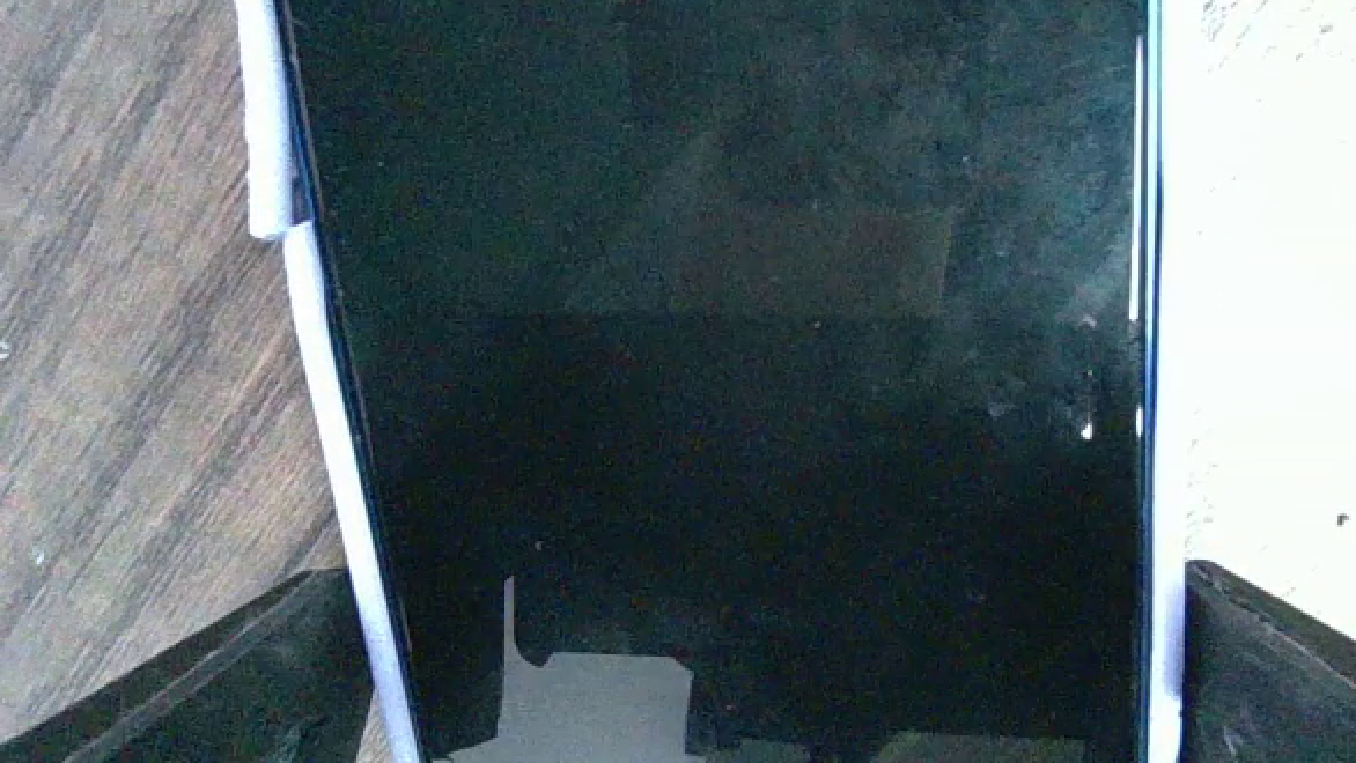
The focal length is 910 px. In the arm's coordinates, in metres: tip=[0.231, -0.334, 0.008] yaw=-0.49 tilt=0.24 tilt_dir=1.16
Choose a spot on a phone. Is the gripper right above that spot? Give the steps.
Phone: pixel (706, 75)
Going straight down, the gripper lands at: (755, 620)
Offset right in the picture ≈ -0.004 m
Offset up in the picture ≈ 0.056 m
Picture right, in the arm's axes = (cos(yaw), sin(yaw)) = (cos(-0.49), sin(-0.49)) = (0.882, -0.471)
Picture up, in the arm's axes = (-sin(yaw), cos(yaw)) = (0.471, 0.882)
Move = offset right · picture right + offset up · picture up = -0.004 · (0.882, -0.471) + 0.056 · (0.471, 0.882) = (0.023, 0.051) m
New position = tip + move = (0.231, -0.334) + (0.023, 0.051) = (0.254, -0.283) m
Length of the move = √(0.023² + 0.051²) = 0.056 m
Lined up (within 0.02 m)? 0.056 ≥ 0.02, so no
